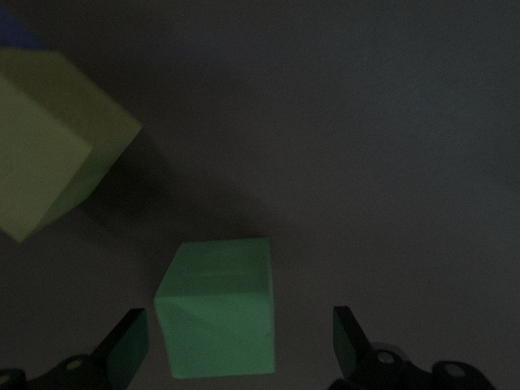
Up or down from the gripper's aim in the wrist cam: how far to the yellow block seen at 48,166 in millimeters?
up: 76
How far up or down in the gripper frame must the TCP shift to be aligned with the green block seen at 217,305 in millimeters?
up: 10
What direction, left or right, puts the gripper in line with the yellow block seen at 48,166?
left
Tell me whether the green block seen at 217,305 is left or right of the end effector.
left
